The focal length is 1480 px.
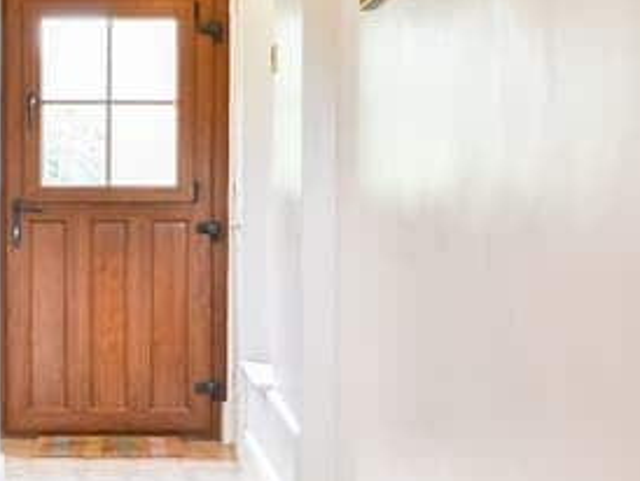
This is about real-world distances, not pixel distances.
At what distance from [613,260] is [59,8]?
180 inches

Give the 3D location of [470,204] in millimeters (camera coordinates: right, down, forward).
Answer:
(225, -55, 2269)

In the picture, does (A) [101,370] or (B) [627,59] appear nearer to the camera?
(B) [627,59]

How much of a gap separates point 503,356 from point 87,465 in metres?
3.51

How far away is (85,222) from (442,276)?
3665mm

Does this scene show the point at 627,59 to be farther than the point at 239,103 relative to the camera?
No

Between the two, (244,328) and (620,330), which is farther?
(244,328)

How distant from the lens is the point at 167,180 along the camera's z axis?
597cm

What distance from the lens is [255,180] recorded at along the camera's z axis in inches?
217

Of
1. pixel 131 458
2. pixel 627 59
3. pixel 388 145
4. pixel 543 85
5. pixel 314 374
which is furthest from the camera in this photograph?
pixel 131 458

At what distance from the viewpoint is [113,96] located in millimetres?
5923

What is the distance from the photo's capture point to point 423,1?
264cm

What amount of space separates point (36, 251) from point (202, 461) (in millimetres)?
1137

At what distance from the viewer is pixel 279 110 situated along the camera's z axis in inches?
175

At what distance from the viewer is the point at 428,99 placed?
2.60 metres

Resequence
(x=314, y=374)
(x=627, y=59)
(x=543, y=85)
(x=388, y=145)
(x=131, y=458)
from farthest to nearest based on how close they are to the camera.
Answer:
(x=131, y=458) > (x=314, y=374) > (x=388, y=145) > (x=543, y=85) > (x=627, y=59)

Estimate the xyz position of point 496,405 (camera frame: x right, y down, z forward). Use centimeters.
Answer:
(24, 23, 210)

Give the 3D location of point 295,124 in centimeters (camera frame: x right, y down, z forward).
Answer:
(-7, -31, 396)

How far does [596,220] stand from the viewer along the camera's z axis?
167cm

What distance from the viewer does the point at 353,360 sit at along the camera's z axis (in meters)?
3.41

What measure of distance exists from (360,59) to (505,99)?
1315 millimetres

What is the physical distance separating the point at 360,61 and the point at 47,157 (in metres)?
2.83

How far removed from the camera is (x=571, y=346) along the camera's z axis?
176 centimetres
